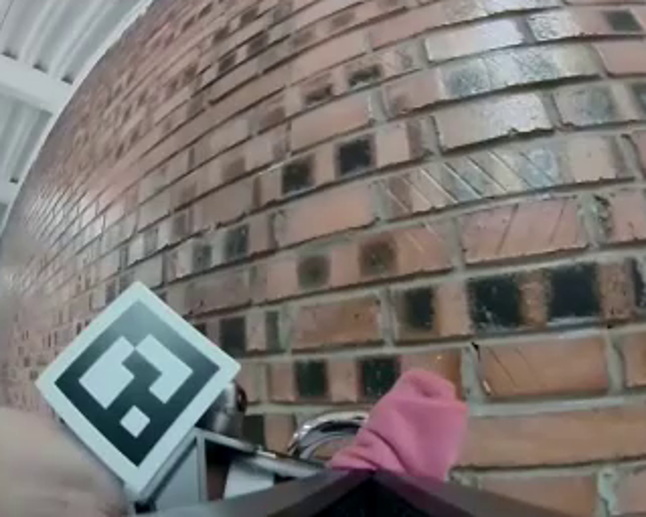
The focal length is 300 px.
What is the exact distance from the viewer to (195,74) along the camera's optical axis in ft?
1.961

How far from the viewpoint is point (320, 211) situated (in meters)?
0.351

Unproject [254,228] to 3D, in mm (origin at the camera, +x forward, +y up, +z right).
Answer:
(401, 40, -88)

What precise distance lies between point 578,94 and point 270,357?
43.6 centimetres

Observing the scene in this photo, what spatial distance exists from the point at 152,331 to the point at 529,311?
26.4cm

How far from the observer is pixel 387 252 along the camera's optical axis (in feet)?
0.981

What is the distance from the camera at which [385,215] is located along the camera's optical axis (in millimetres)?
309

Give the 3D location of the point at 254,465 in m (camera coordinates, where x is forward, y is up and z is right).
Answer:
(0.108, -0.084, -0.031)

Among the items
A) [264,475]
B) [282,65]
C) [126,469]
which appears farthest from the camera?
[282,65]

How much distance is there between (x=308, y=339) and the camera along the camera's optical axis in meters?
0.324

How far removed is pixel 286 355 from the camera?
33.6 cm

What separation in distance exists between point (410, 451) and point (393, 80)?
1.235 ft

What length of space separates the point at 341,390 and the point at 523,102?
347mm

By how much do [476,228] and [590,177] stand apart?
0.116 m

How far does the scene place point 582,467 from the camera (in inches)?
6.31

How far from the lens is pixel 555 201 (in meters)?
0.227

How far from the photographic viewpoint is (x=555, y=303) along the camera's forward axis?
0.209 metres

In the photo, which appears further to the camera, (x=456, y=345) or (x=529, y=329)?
(x=456, y=345)

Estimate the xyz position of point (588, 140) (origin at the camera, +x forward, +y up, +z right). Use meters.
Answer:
(0.221, 0.122, 0.236)

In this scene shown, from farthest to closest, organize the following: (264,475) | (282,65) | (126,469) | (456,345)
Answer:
(282,65) > (456,345) > (264,475) > (126,469)

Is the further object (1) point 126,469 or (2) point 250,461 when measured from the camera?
(2) point 250,461

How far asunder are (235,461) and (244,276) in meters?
0.299

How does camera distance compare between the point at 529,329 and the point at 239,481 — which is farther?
the point at 529,329
